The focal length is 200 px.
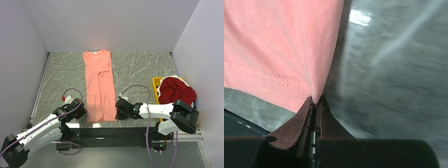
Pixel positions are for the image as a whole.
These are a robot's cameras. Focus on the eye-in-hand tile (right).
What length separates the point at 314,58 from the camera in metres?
0.12

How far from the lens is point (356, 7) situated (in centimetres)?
10.9

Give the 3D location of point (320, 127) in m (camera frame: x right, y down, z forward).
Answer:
(-0.007, 0.019, 0.090)

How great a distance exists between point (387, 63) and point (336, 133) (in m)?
0.06

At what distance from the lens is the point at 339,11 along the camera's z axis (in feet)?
0.35

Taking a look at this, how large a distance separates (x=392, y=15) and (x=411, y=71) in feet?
0.11

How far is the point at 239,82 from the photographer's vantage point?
0.16 meters

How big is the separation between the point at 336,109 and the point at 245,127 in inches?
4.50

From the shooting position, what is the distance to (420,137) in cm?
13.3

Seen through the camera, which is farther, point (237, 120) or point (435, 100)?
point (237, 120)

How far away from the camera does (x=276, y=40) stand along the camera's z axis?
0.13 meters

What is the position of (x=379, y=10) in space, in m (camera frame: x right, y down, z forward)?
(0.022, -0.039, 0.105)

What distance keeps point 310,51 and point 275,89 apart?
0.05 metres

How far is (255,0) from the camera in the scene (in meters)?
0.12

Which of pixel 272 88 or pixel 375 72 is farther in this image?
pixel 272 88

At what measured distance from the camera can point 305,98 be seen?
0.15 m

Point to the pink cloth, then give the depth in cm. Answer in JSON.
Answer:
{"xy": [268, 17], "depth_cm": 12.4}

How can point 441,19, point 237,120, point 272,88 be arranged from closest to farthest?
1. point 441,19
2. point 272,88
3. point 237,120
